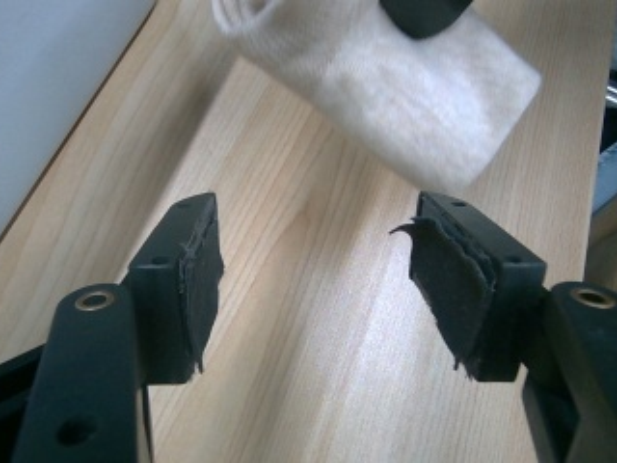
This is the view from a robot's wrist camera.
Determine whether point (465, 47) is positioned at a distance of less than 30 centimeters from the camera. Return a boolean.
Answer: true
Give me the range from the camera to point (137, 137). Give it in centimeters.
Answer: ~16.9 centimeters
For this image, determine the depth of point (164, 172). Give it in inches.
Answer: ~6.5 inches
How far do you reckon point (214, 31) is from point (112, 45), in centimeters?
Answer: ~4.8 centimeters
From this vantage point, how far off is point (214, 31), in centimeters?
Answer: ~19.3 centimeters
